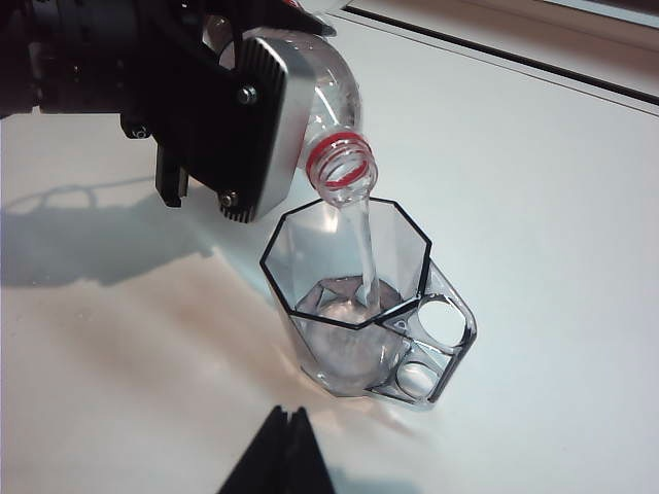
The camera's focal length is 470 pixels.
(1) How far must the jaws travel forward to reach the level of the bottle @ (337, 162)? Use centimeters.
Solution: The axial distance from the jaws to the bottle @ (337, 162) is 13.9 centimeters.
